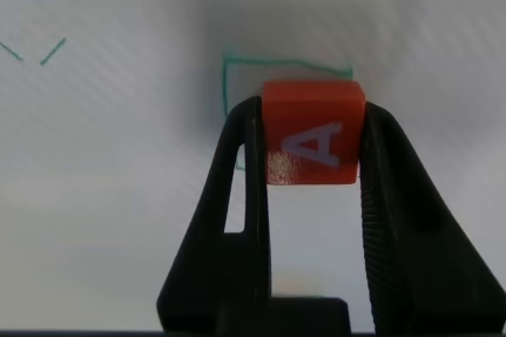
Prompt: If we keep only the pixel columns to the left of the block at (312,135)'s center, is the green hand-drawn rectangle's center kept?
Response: Yes

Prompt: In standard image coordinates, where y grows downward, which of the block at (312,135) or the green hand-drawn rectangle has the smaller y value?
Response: The green hand-drawn rectangle

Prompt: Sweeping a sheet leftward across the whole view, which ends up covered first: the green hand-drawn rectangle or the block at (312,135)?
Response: The block

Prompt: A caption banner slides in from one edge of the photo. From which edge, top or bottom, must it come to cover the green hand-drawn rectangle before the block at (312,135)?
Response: Top

